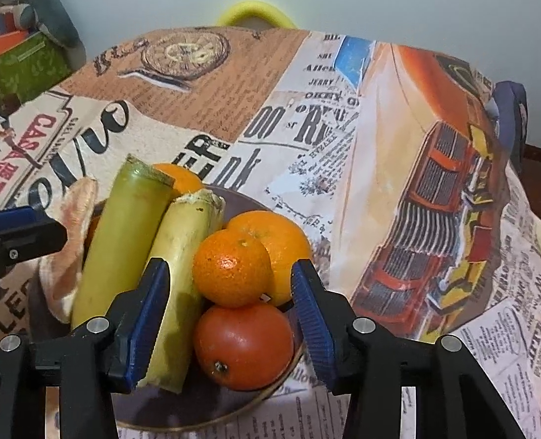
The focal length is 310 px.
The estimated distance from the thinner stalk @ (183, 266) to the small orange @ (232, 271) is 3.1 cm.
Of the thinner stalk @ (183, 266) and the grey cushion @ (39, 9), nearest the camera position is the thinner stalk.
Between the small orange @ (232, 271) and pixel (470, 263), the more distant from the lens is pixel (470, 263).
The red-orange fruit @ (242, 345) lies at roughly 13.0 cm from the camera.
Judging by eye, pixel (346, 46) is 38.3 cm from the camera.
In this image, the depth of pixel (274, 42) is roughly 41.8 cm.
Of pixel (309, 180) and pixel (291, 411), nearest the camera position is pixel (291, 411).
